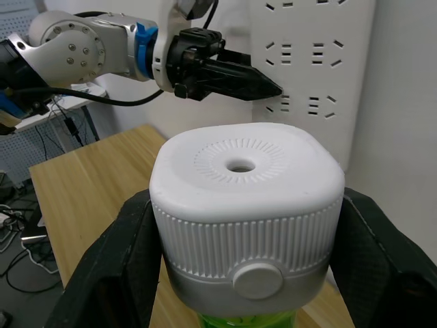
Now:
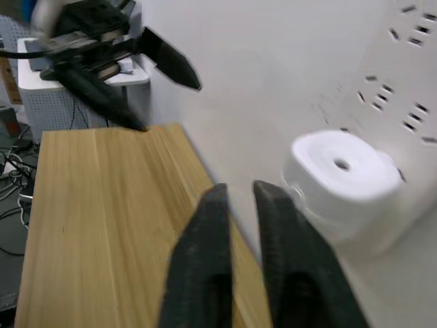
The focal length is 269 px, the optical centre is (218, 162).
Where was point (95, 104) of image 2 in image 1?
moved
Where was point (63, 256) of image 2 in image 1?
hidden
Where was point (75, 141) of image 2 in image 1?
[61, 166]
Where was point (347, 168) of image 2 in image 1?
moved
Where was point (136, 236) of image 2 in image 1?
hidden
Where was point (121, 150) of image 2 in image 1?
[105, 161]
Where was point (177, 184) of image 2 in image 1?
hidden
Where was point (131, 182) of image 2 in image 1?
[123, 183]
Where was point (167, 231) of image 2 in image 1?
hidden
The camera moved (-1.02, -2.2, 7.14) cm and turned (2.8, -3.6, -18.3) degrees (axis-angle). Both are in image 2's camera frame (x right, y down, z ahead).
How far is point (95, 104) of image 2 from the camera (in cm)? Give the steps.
Match in image 1: it moved, so can't triangulate
Estimated depth ~ 18.7 cm
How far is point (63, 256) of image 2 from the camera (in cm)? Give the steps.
Match in image 1: hidden, so can't triangulate
Estimated depth ~ 33.6 cm
